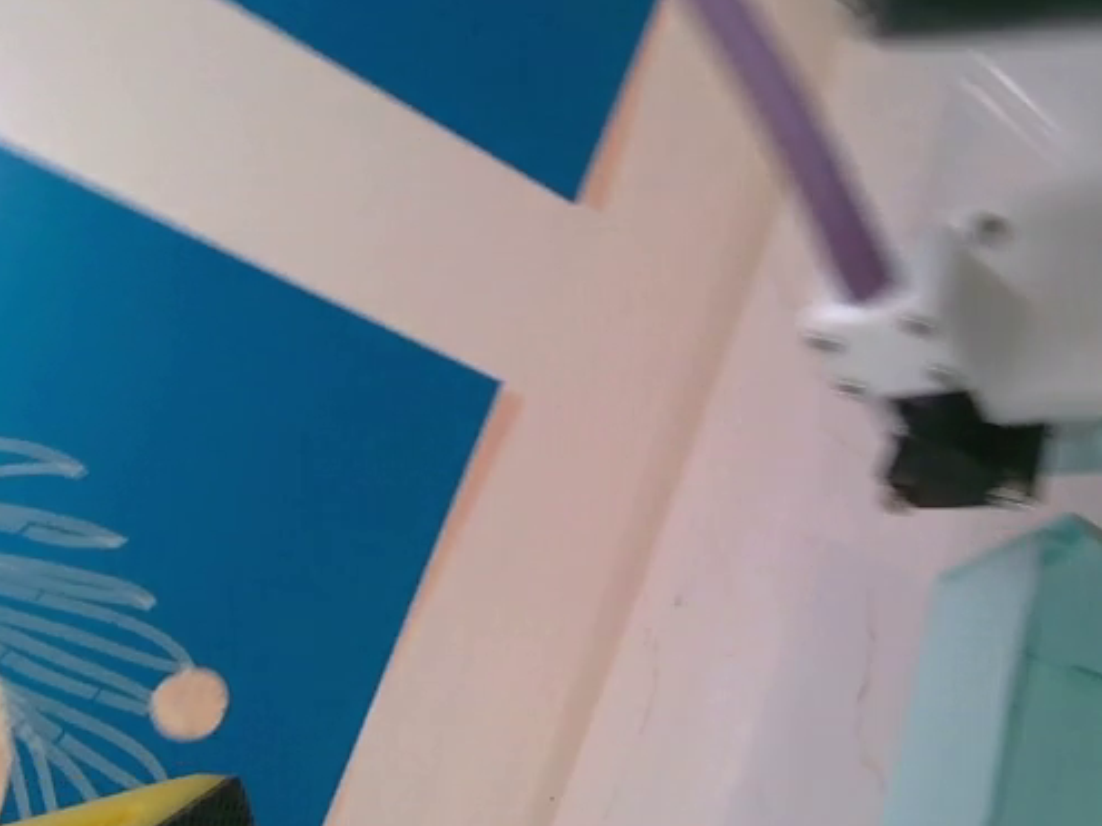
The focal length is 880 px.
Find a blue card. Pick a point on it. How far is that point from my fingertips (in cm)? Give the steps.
Where the fingertips would meet: at (685, 818), depth: about 9.4 cm
Blue card: at (212, 466), depth: about 46.6 cm
Forward = object depth - fingertip depth = 46.6 - 9.4 = 37.2 cm
Right of the fingertips: about -24.7 cm
Down from the fingertips: about -4.9 cm
Straight-line distance = sqrt(forward^2 + right^2 + down^2) = sqrt(37.2^2 + (-24.7)^2 + (-4.9)^2) = 44.9 cm
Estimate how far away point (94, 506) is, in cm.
44.2
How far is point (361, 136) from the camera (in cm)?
50.3
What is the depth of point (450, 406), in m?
0.523
